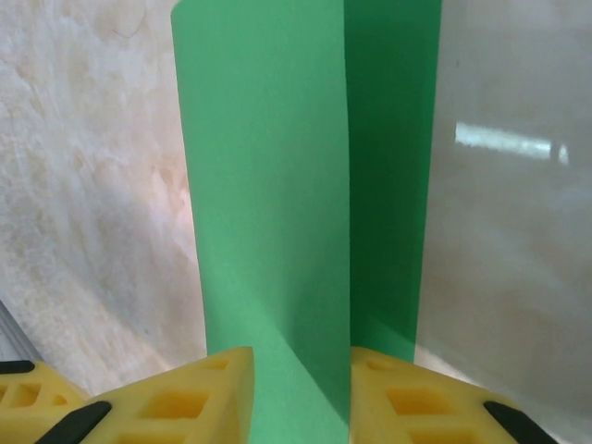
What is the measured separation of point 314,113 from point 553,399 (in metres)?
0.084

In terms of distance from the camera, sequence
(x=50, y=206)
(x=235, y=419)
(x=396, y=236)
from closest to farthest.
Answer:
1. (x=235, y=419)
2. (x=396, y=236)
3. (x=50, y=206)

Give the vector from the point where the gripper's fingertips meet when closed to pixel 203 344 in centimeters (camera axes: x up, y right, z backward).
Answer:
(-2.0, -4.4, -7.7)

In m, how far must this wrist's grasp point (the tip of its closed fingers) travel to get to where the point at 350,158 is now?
0.056

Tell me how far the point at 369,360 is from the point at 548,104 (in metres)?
0.063

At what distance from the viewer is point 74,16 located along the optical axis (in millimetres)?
177

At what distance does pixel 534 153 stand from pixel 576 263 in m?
0.023

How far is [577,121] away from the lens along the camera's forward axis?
66 millimetres

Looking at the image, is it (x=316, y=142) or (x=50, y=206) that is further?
(x=50, y=206)

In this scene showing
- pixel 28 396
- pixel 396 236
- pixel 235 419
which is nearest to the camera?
pixel 235 419

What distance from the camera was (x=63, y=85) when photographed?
0.203 meters

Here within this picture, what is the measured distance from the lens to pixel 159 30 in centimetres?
13.7

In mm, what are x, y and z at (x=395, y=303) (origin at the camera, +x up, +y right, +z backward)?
(-21, 27, -99)

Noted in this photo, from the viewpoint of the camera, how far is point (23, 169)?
28.7 centimetres

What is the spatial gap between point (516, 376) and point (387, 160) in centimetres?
6.0

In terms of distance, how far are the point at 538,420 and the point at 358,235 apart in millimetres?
60

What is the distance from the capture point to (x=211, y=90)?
112mm

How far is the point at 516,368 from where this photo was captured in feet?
0.274

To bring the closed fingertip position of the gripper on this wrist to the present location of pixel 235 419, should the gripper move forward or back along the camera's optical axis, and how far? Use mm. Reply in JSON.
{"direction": "back", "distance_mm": 22}

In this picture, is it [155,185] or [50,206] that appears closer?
[155,185]

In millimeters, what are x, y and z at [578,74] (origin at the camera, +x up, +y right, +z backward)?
(27, 51, -65)

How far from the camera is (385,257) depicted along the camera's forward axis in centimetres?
9.8

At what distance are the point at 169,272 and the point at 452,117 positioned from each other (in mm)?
142

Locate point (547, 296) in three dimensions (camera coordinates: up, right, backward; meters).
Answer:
(-0.015, 0.053, -0.076)

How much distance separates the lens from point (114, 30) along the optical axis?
15.7 centimetres

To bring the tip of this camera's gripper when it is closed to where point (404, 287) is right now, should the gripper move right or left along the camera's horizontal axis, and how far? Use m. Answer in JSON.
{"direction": "right", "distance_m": 0.028}

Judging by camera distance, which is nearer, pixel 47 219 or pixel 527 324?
pixel 527 324
